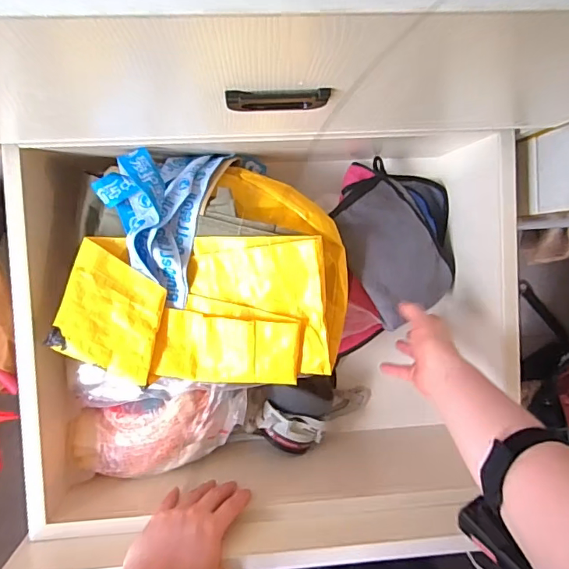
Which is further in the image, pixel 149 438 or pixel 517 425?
pixel 149 438

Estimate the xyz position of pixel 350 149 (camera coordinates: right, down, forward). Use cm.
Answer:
(9.8, -20.2, 70.1)

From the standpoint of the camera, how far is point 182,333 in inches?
22.49

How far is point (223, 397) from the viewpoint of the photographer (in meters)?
0.62

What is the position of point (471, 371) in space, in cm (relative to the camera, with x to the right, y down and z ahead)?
(19.0, 8.7, 49.0)

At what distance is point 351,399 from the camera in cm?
75.1

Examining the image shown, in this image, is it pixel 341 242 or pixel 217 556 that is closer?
pixel 217 556

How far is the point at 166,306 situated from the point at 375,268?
0.26 m

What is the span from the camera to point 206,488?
0.58m

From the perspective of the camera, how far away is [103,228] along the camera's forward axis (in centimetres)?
57.2

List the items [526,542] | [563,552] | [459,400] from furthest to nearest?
1. [459,400]
2. [526,542]
3. [563,552]

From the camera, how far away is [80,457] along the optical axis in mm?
618

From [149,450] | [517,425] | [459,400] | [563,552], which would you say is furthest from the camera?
[149,450]

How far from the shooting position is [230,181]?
0.59 metres

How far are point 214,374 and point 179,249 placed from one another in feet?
0.50

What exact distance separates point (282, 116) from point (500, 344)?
1.365 feet

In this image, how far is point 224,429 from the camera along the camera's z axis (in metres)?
0.64

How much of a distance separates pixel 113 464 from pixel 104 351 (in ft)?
0.52

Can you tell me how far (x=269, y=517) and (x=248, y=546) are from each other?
0.04 m

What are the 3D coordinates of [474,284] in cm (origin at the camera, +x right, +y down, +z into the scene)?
(25.5, -0.1, 64.2)

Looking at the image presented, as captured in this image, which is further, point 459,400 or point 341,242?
point 341,242

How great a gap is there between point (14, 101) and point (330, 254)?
1.249 ft

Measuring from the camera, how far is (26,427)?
1.787 ft
